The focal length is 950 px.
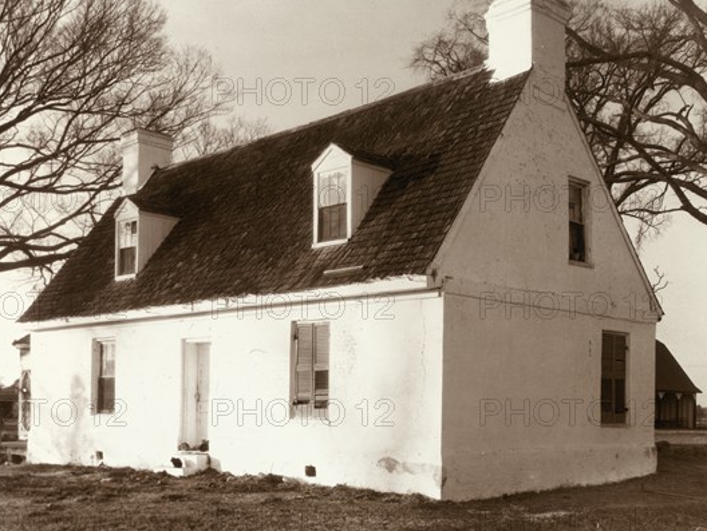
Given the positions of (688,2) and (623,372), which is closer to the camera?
(623,372)

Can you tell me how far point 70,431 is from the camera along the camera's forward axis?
19950 mm

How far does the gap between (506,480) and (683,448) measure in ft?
28.4

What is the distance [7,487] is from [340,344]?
585 centimetres

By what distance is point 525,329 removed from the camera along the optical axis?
1468 centimetres

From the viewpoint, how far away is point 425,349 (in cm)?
1331

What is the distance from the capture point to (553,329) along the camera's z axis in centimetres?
1524

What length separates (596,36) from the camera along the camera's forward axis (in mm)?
24755

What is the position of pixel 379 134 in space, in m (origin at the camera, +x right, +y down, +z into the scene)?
(0.47, -2.38, 17.17)

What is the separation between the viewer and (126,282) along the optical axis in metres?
19.3

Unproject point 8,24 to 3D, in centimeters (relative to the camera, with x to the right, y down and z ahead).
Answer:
(-864, -604, 2368)

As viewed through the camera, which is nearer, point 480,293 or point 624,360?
point 480,293

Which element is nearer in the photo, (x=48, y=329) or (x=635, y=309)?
(x=635, y=309)

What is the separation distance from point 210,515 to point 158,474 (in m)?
5.46

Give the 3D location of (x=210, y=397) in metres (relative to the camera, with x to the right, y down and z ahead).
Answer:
(-2.50, 2.33, 16.60)

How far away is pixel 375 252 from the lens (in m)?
14.0

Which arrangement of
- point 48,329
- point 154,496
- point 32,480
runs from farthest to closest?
point 48,329, point 32,480, point 154,496

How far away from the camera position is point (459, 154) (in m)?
14.5

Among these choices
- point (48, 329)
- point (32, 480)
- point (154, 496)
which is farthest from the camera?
point (48, 329)

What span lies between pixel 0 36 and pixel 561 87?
594 inches

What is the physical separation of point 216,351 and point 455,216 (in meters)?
5.40

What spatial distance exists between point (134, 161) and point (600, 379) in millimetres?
13614

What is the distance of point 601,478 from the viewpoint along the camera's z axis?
52.2 feet
